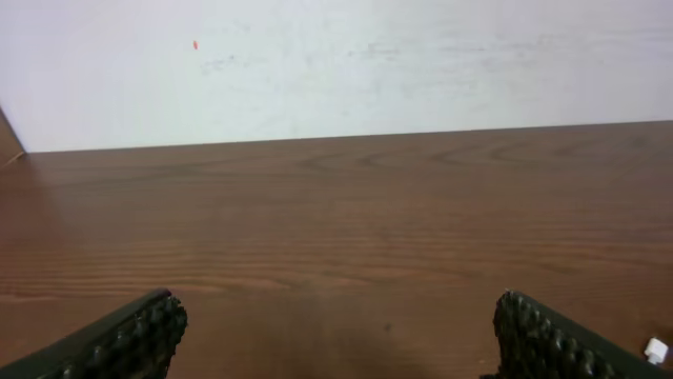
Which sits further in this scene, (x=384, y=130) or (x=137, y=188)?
(x=384, y=130)

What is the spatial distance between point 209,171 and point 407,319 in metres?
0.375

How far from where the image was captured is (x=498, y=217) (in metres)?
0.394

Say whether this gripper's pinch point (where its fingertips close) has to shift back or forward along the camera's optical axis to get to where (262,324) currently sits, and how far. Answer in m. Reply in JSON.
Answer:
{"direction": "forward", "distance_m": 0.192}

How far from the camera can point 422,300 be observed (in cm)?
30.1

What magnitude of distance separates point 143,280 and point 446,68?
0.520 meters

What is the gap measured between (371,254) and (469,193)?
0.562 ft

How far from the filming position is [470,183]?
45.9cm

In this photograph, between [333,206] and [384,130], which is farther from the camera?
[384,130]

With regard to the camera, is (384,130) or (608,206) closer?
(608,206)

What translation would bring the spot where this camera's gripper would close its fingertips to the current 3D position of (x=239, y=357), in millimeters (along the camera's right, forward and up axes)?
(-77, 168, -96)

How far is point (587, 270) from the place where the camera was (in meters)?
0.320

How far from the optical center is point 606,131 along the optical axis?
1.909ft

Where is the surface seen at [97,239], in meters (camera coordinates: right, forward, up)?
(-0.283, 0.395, -0.057)

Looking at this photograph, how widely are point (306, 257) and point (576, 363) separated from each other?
30.5 centimetres

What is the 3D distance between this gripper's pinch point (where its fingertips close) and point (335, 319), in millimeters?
207

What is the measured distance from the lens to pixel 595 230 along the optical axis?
1.208ft

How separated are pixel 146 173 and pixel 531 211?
545mm

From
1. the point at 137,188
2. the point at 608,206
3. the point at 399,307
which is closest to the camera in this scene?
the point at 399,307

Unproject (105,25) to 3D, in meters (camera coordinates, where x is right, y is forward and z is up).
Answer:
(-0.350, 0.505, 0.246)

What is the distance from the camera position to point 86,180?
519 mm

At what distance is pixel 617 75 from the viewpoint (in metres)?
0.578

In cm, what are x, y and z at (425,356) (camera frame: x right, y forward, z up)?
(6.5, 25.7, -12.6)

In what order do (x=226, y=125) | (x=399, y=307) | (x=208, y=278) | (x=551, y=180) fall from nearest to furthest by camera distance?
1. (x=399, y=307)
2. (x=208, y=278)
3. (x=551, y=180)
4. (x=226, y=125)

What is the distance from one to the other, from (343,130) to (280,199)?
0.215 meters

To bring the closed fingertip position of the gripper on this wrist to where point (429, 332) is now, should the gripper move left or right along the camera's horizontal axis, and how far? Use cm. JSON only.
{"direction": "right", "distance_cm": 7.4}

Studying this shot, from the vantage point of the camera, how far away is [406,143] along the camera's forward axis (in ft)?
1.885
